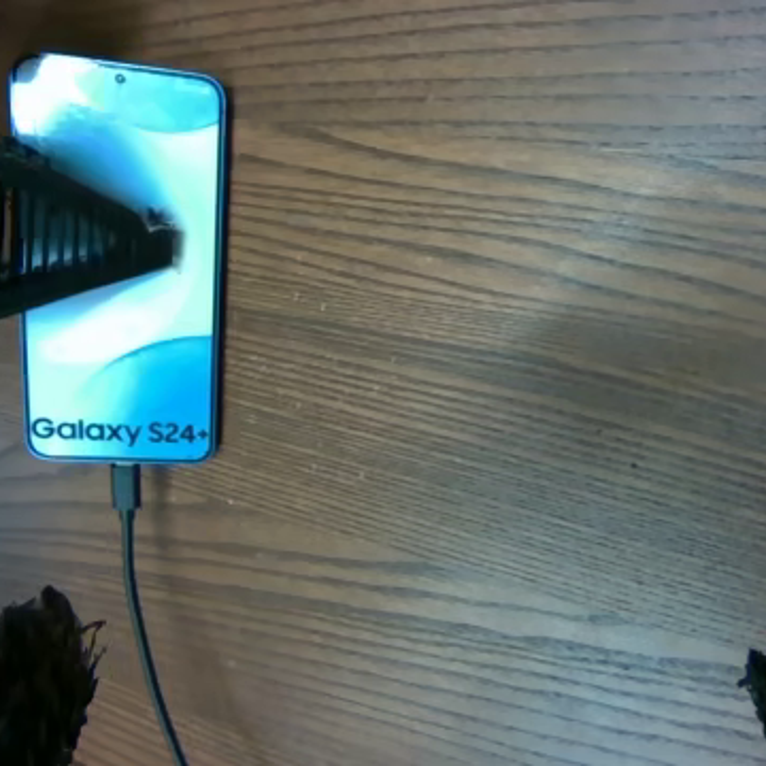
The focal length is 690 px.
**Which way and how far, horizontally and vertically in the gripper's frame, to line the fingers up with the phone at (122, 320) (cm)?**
13.3 cm to the left, 2.5 cm down

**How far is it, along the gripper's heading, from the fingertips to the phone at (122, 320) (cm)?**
19.8 cm

